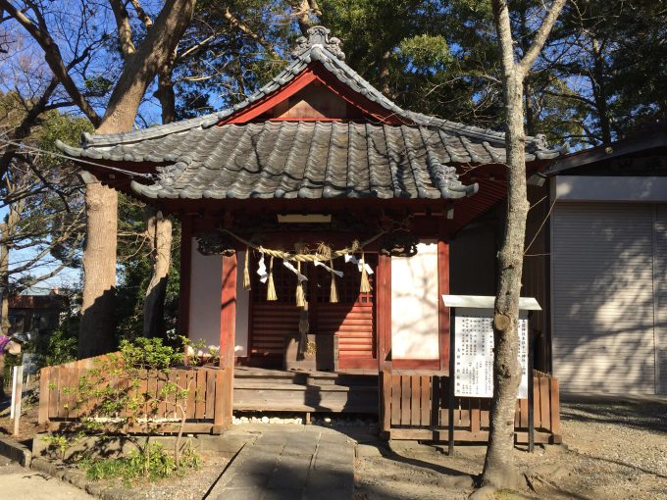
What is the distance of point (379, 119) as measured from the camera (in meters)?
9.73

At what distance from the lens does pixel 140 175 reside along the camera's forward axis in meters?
8.08

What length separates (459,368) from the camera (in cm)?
655

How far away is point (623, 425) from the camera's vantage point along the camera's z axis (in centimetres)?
842

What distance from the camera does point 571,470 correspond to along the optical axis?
20.1ft

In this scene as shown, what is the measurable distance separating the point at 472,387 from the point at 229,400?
3154 millimetres

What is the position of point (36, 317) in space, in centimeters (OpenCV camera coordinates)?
(-1993, 451, 3666)

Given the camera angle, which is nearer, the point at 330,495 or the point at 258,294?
the point at 330,495

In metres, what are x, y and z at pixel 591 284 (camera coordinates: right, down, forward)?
(5.38, 0.73, 11.37)

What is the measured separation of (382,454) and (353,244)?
2898mm

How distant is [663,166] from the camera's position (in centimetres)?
1124

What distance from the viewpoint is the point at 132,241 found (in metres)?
18.2

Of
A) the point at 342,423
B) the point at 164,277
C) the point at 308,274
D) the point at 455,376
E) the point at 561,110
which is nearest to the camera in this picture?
the point at 455,376

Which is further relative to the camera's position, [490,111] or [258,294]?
[490,111]

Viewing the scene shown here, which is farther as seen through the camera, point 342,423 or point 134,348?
point 342,423

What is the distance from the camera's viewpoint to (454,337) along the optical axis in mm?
6551

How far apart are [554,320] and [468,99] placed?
22.1ft

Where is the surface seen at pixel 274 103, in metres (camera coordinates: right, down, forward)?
(-1.06, -2.63, 9.79)

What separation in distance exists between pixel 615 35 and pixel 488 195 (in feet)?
35.3

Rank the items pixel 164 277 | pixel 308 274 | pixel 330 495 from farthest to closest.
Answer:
pixel 164 277 > pixel 308 274 > pixel 330 495

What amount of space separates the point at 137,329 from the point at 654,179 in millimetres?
15461

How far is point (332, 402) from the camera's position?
7973 mm

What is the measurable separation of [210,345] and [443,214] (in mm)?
4214
